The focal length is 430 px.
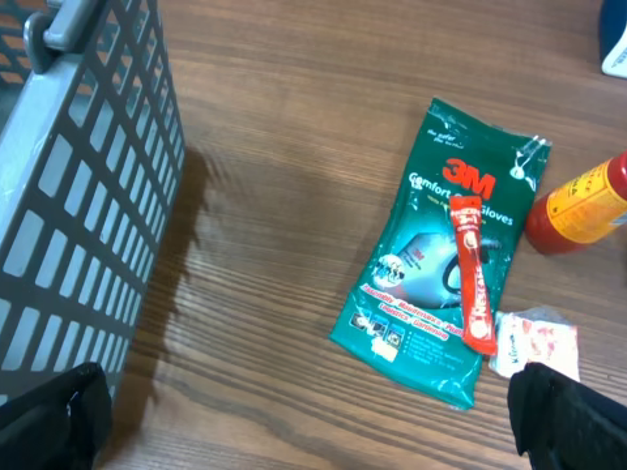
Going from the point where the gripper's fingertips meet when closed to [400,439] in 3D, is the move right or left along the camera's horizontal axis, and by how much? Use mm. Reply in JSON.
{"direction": "right", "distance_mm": 76}

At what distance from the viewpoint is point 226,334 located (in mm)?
390

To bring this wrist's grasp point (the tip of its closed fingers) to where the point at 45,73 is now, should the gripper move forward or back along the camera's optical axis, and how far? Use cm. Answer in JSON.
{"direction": "forward", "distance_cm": 5.7}

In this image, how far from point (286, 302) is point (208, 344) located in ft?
0.265

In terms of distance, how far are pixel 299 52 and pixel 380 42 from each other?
0.101 meters

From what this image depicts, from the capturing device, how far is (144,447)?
356 millimetres

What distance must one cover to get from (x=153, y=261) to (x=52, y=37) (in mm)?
252

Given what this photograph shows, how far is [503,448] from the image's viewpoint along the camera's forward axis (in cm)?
36.8

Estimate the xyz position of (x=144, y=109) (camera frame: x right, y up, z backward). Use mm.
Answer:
(-107, 80, -268)

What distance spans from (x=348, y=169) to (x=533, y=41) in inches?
12.12

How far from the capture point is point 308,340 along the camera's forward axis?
39.2 cm

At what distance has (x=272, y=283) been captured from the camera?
40.8 cm

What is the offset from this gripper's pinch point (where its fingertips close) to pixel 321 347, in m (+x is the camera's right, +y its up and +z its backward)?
(0.008, -0.070, -0.295)

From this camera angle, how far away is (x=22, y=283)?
0.172 m

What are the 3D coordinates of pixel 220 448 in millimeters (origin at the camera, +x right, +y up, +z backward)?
(-79, -181, -358)

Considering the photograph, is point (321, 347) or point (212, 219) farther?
point (212, 219)

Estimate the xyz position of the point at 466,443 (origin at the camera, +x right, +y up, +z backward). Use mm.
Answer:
(135, -183, -368)

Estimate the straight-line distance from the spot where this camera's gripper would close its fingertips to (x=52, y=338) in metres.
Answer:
0.173

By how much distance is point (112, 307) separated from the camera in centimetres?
29.3

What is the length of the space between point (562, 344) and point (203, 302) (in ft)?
1.082

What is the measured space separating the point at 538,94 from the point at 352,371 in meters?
0.394

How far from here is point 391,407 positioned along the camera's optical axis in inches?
14.77

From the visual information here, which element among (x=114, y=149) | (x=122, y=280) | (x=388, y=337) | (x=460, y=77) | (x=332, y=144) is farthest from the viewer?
(x=460, y=77)

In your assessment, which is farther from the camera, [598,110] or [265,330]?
[598,110]

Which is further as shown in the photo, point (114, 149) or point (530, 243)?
point (530, 243)

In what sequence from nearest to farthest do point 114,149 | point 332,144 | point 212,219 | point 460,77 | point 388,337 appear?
point 114,149, point 388,337, point 212,219, point 332,144, point 460,77

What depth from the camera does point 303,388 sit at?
0.378m
